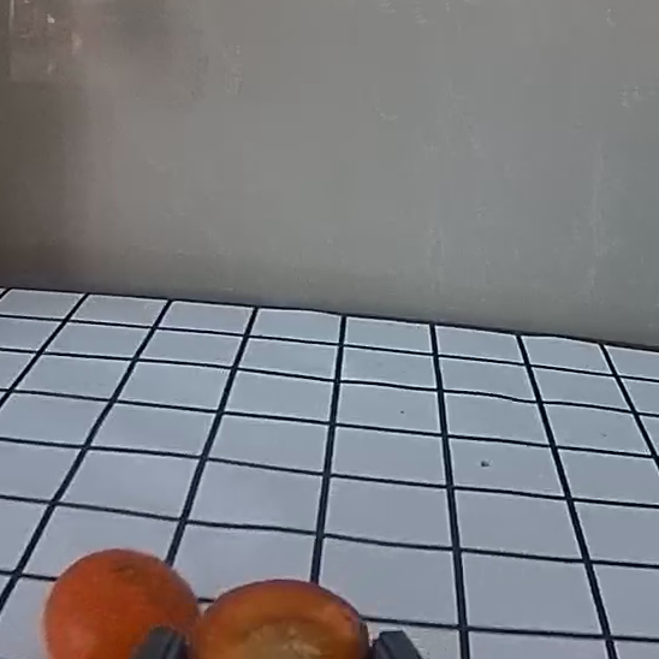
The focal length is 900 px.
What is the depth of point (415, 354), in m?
0.455
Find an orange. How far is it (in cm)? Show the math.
Pixel: (110, 597)
Edge pixels: (48, 651), (172, 570)
Size in the image = √((172 - 48)² + (651 - 570)²) = 148 px
Physical size ≈ 4.0 cm
Distance = focal length · physical size / size in the image = 900 · 4.0 / 148 = 24.3 cm
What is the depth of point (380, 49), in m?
0.453
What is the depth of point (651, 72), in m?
0.439
